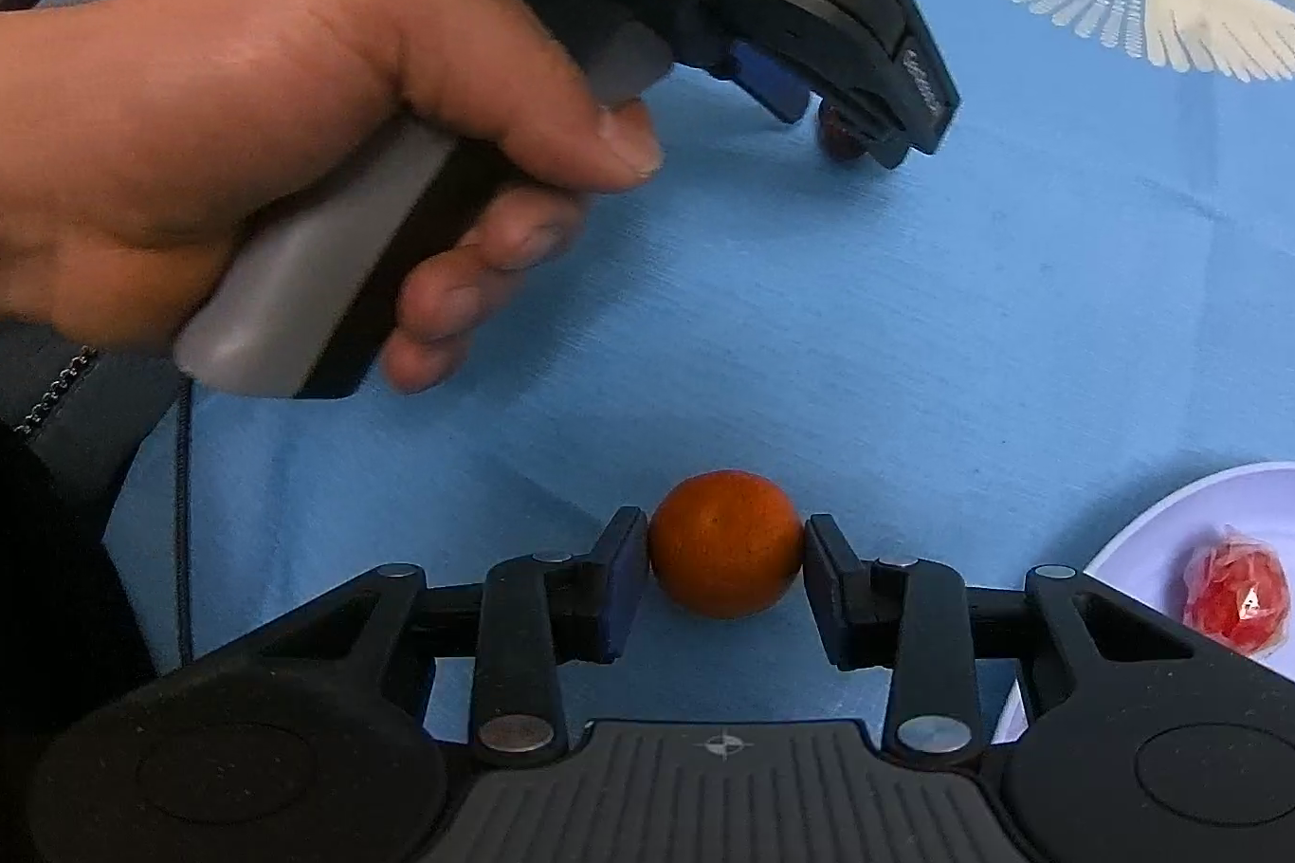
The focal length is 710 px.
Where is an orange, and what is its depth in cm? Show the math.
Location: (724, 537)
Edge pixels: (725, 470), (725, 618)
Size in pixels = 618 − 470 = 148 px
Actual size ≈ 3.1 cm
Depth = focal length × actual size / size in pixels = 710 × 3.1 / 148 = 14.9 cm
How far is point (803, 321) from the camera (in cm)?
24.3
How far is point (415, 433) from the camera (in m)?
0.227
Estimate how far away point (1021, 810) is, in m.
0.045
